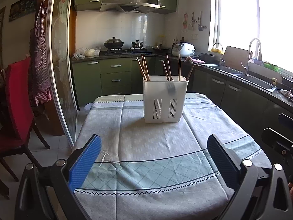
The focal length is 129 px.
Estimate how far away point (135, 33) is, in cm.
215.0
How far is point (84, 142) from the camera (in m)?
0.333
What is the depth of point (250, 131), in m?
0.763
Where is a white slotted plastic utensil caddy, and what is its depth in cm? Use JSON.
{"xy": [165, 99], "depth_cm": 41.3}
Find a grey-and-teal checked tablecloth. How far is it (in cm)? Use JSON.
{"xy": [155, 172], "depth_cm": 27.1}
